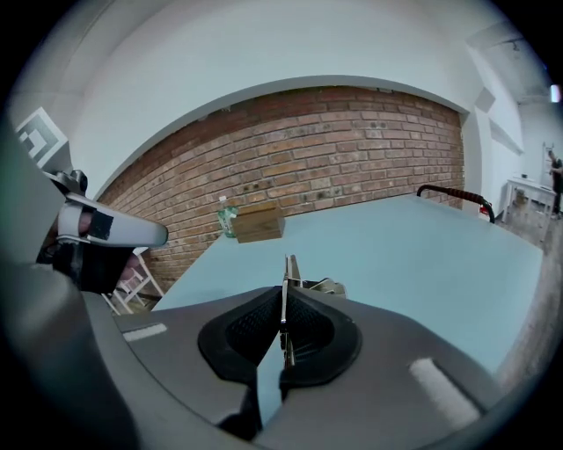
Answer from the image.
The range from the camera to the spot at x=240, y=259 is 42cm.
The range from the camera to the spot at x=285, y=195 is 71cm.
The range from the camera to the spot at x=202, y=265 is 43cm.
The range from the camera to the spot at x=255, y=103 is 55cm.
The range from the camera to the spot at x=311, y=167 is 66cm.
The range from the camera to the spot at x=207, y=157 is 65cm.
